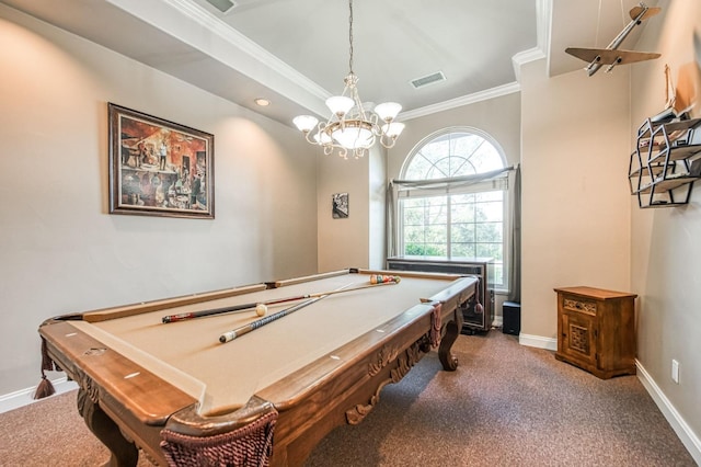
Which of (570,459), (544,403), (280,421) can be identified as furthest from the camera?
(544,403)

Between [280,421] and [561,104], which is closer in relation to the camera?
[280,421]

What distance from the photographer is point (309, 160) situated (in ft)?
15.5

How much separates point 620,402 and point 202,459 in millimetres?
2680

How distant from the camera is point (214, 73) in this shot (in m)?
2.94

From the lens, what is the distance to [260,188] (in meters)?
3.89

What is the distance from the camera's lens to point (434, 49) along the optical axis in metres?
3.04

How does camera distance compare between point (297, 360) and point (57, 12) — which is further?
point (57, 12)

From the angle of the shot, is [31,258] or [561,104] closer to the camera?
[31,258]

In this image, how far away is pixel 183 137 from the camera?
3033 mm

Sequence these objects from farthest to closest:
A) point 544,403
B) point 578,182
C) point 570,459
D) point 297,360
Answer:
point 578,182, point 544,403, point 570,459, point 297,360

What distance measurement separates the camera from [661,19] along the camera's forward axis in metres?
2.06

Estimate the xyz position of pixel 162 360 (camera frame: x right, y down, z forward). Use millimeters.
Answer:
(-644, 434, 1035)

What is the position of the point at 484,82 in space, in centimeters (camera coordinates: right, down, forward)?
(164, -184, 370)

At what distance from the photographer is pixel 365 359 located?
1062 millimetres

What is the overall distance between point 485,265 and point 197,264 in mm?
3153

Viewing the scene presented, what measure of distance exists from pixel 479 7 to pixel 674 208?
6.69ft

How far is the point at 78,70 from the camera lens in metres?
2.39

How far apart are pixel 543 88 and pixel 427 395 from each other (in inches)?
123

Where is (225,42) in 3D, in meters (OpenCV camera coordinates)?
(-1.16, -1.77, 2.79)

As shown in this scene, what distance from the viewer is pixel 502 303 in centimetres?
385

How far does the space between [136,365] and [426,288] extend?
1869mm

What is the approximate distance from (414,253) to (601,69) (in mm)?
2906
